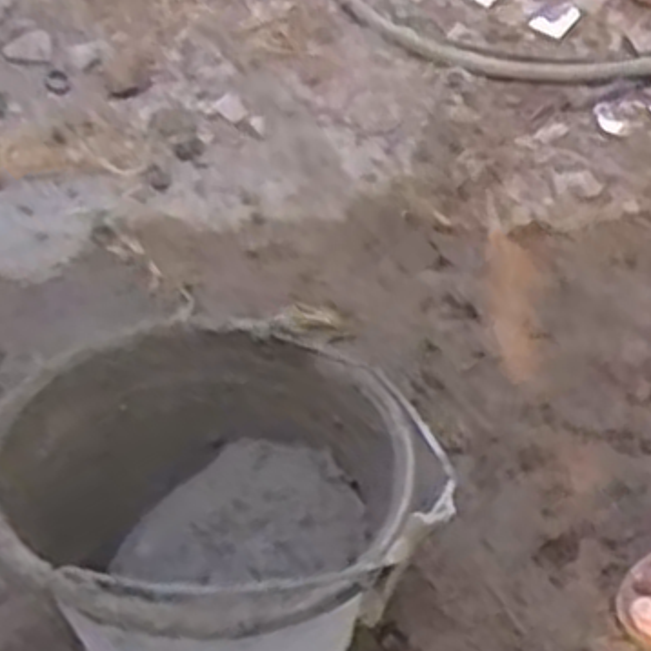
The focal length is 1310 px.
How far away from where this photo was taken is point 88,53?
5.312 feet

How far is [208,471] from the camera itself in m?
1.03

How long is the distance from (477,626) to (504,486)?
0.14 m

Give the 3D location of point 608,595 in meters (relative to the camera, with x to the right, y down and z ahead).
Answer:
(0.228, 0.217, 1.040)

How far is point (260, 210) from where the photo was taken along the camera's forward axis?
143.2 cm

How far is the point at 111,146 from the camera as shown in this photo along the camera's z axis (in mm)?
1503

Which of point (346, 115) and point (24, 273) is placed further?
point (346, 115)

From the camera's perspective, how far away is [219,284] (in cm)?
131.7

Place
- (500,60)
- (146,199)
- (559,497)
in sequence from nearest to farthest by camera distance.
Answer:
(559,497)
(146,199)
(500,60)

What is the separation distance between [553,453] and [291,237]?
408mm

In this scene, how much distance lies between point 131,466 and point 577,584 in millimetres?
371

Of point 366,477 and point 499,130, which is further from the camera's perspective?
point 499,130

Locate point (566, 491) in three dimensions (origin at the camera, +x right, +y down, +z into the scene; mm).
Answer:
(205, 141, 1105)

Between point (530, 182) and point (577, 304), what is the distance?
20.5 centimetres

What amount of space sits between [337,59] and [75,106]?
1.063 feet

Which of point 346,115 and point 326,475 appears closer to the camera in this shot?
point 326,475

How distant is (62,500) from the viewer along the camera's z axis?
3.225ft

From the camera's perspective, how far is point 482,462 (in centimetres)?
113.4

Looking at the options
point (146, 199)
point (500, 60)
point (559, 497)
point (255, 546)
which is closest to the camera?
point (255, 546)

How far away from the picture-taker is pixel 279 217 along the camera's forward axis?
1.42 m

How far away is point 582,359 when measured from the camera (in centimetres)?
123.3

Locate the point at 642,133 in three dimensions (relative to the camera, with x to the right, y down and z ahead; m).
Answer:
(0.362, -0.218, 1.509)

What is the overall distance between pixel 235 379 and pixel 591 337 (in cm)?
40.9
